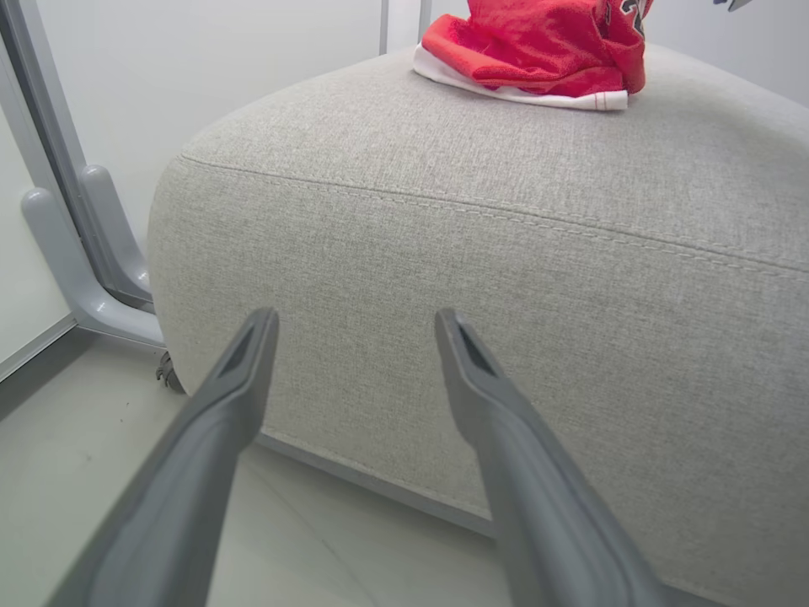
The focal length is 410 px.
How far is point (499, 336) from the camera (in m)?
0.213
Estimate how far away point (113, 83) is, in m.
0.518
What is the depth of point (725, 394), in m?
0.184
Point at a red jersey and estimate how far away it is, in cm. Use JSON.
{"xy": [538, 50], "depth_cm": 26.1}
